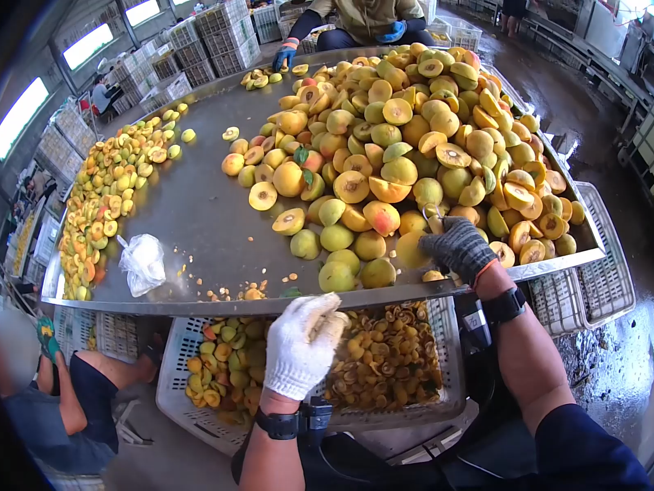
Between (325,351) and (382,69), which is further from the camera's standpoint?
(382,69)

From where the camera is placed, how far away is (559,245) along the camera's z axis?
379 mm

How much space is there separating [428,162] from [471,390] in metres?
0.491

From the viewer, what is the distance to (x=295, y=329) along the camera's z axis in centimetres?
27.0

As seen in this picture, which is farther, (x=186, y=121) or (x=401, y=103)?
(x=186, y=121)

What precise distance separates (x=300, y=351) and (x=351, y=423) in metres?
0.344

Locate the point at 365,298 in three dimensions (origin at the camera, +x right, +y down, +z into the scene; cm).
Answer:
(5.9, 8.5, 39.0)

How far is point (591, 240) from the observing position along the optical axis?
0.355m

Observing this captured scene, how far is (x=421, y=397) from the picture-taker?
55.6 cm

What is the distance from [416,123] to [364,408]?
0.706 m

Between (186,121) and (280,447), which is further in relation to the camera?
(186,121)

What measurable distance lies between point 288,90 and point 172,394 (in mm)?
1163

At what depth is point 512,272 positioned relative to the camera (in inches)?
13.73

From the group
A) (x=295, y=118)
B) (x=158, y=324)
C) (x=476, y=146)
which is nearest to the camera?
(x=476, y=146)

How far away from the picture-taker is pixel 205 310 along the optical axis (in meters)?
0.415

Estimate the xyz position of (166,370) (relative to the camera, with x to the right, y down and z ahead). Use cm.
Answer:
(-49.1, 36.1, 56.8)

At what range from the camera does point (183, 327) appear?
2.087ft

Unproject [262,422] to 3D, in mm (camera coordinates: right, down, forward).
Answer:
(-86, 213, 243)

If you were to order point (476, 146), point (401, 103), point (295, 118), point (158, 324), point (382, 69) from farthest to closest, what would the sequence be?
point (158, 324), point (295, 118), point (382, 69), point (401, 103), point (476, 146)

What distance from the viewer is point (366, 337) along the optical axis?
0.624 meters

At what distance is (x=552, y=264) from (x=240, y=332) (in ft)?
2.627

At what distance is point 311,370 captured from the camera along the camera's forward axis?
260mm

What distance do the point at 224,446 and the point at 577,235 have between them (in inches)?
41.39
